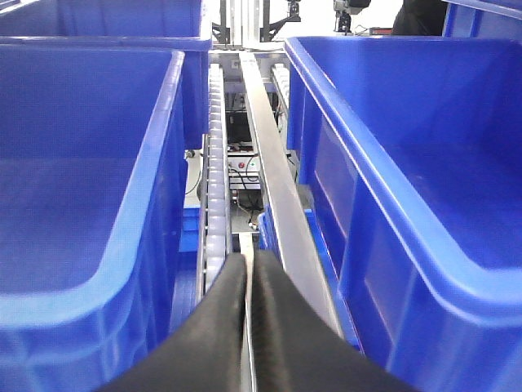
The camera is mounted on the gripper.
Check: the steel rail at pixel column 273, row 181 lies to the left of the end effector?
no
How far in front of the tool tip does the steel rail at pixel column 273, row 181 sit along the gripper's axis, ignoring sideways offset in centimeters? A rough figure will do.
34
